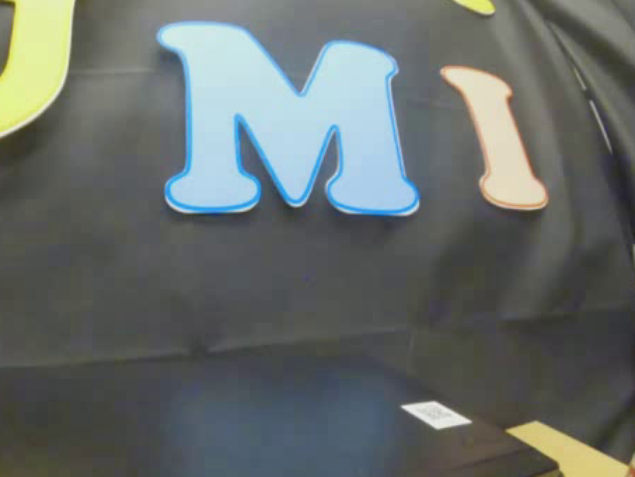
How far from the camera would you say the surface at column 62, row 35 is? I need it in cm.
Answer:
46.0 cm
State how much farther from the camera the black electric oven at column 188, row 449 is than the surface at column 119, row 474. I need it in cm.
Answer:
3.5 cm
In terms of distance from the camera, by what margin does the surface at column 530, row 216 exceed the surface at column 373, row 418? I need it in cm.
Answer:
52.8 cm
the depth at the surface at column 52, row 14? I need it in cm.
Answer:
45.6 cm
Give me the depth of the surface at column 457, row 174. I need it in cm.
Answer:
70.6 cm
